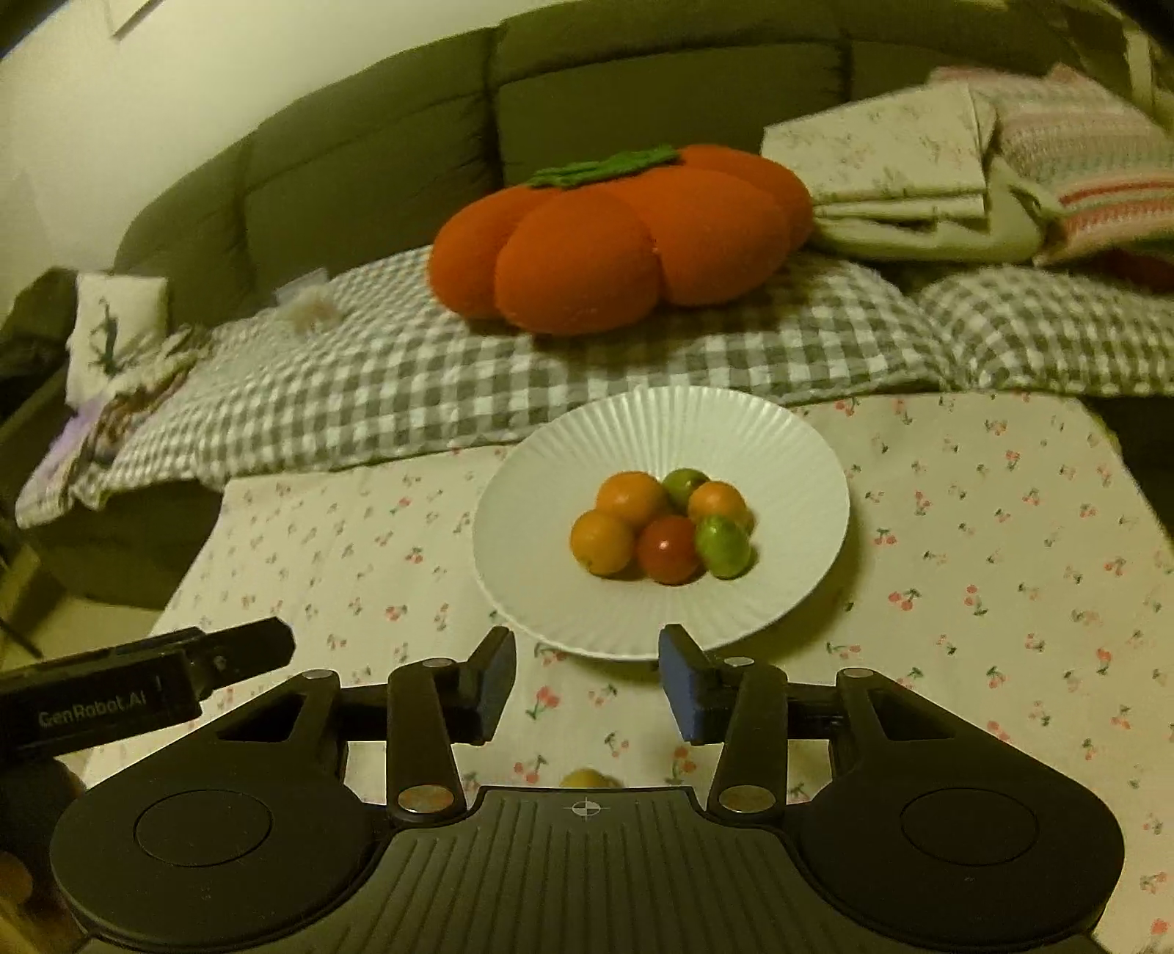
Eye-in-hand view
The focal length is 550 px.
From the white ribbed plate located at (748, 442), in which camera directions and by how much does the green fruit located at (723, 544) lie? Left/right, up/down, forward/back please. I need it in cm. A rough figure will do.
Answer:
3 cm left; 6 cm down; 7 cm back
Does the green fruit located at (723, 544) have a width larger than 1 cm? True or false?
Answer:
True
